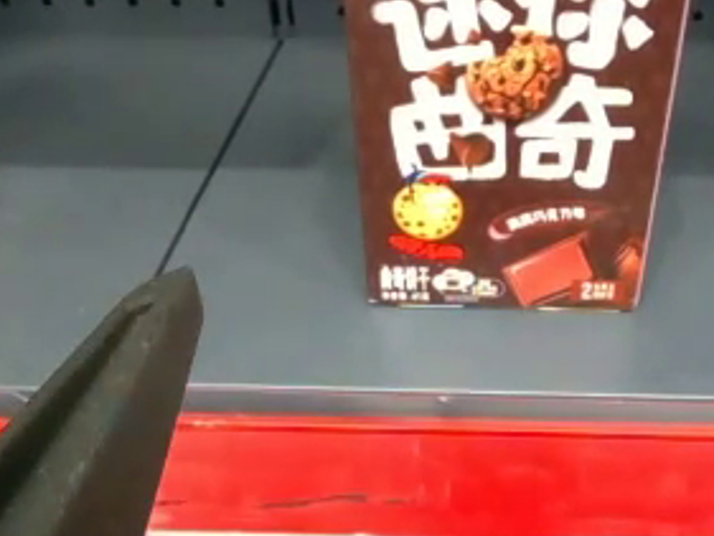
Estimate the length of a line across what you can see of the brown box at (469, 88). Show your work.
True size: about 9.6 cm
Opposite edges: (351, 88), (672, 88)
Size in pixels = 672 - 351 = 321 px
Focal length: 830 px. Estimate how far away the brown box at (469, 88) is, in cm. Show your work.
Distance = focal length * true size / size in pixels = 830 * 9.6 / 321 = 24.8 cm
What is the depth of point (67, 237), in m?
0.32
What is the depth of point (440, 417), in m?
0.25
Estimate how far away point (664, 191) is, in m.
0.35
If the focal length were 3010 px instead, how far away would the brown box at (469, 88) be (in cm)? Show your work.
Distance = focal length * true size / size in pixels = 3010 * 9.6 / 321 = 90.0 cm
